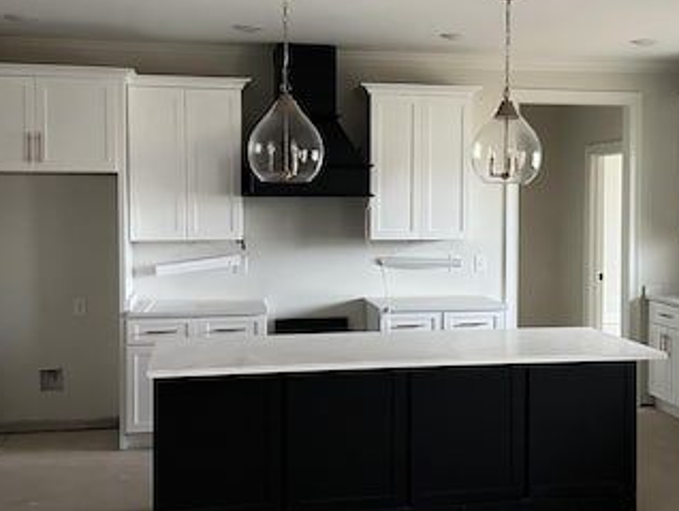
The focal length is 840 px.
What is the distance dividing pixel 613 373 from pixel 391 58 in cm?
289

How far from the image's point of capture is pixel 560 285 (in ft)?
25.7

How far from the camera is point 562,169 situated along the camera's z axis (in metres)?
7.77

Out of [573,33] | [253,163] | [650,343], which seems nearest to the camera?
[253,163]

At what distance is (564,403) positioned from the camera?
4093mm

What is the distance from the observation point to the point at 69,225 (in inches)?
229

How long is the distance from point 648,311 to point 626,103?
156 centimetres

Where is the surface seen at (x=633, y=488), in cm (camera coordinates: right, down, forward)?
(147, 116, 416)

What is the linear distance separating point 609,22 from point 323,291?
265 centimetres

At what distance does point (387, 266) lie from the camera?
6.07 metres

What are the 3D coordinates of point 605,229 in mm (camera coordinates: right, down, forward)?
(2370, -230, 7349)

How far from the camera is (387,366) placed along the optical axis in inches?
151

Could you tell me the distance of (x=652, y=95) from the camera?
6191 mm

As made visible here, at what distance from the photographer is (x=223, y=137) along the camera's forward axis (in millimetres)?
5574

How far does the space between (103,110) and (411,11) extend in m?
2.03

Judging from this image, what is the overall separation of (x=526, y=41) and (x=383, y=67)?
3.49 ft

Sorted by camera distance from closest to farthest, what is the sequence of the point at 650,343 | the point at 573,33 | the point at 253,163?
the point at 253,163, the point at 573,33, the point at 650,343

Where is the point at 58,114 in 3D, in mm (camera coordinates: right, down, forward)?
(-1717, -872, 5289)

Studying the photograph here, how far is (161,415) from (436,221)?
103 inches

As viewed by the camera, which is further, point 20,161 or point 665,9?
point 20,161

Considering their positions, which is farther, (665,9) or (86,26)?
(86,26)

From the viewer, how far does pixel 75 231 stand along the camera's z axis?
583cm
